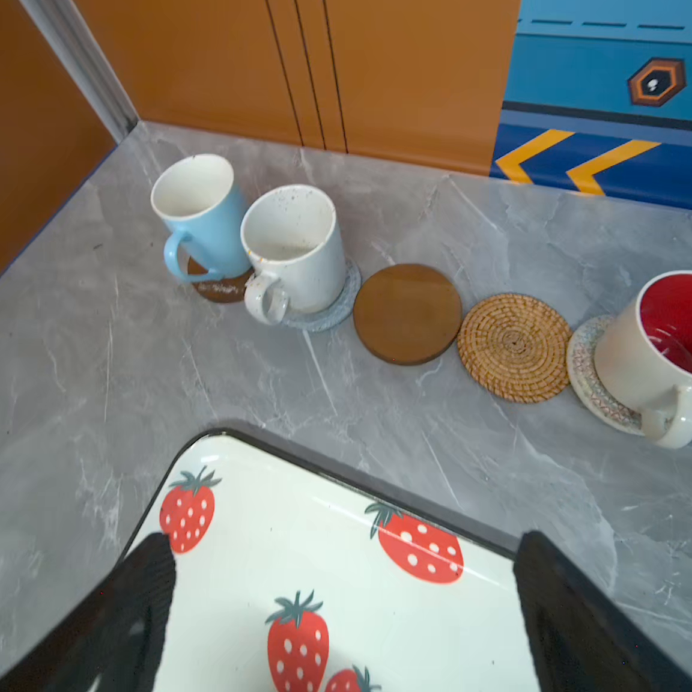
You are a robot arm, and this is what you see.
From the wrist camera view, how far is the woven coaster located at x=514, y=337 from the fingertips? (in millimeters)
336 millimetres.
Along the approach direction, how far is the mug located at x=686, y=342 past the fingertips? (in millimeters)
233 millimetres.
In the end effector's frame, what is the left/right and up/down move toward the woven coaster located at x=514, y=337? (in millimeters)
Right 162 millimetres, down 100 millimetres.
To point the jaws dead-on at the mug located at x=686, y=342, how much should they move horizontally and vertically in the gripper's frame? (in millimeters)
Right 288 millimetres, down 81 millimetres.
